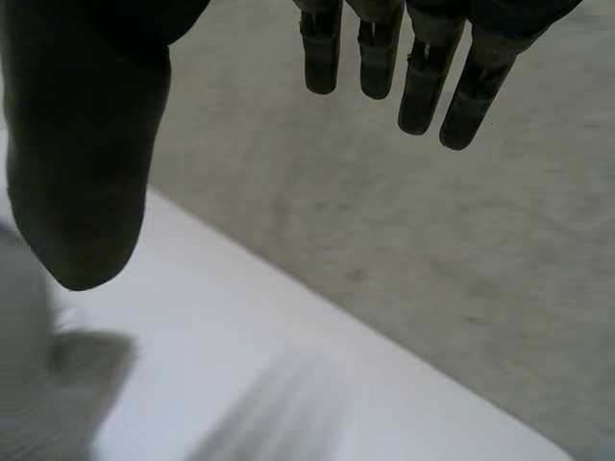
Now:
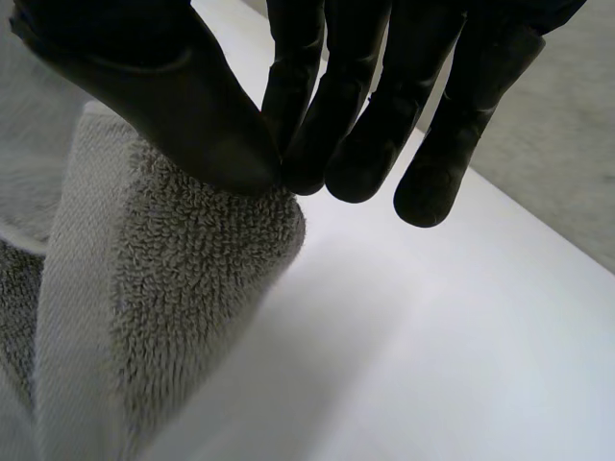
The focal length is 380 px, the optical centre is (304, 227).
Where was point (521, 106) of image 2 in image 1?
[387, 261]
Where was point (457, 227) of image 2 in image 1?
[355, 400]
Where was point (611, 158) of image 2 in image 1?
[468, 302]
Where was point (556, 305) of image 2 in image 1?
out of view
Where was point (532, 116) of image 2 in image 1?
[398, 269]
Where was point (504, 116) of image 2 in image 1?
[375, 270]
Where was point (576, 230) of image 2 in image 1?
[458, 369]
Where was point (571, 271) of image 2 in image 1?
[465, 418]
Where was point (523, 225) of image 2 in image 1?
[413, 375]
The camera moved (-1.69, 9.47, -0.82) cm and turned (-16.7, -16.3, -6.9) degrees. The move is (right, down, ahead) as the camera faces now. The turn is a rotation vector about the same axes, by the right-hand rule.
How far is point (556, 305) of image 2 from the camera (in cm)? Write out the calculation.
Same point in image 1: out of view, so can't triangulate
Depth ≈ 47.0 cm
